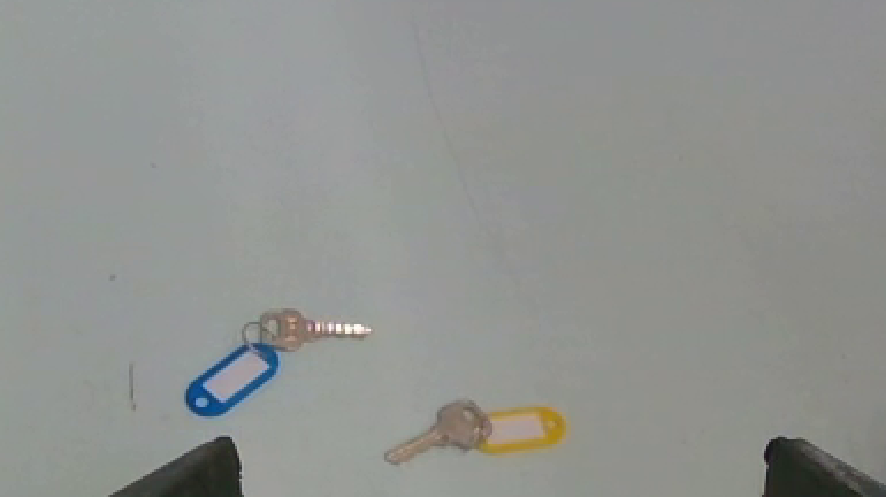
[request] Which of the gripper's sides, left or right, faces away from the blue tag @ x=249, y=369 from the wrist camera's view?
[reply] right
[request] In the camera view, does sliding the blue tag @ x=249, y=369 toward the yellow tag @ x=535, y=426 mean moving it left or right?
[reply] right
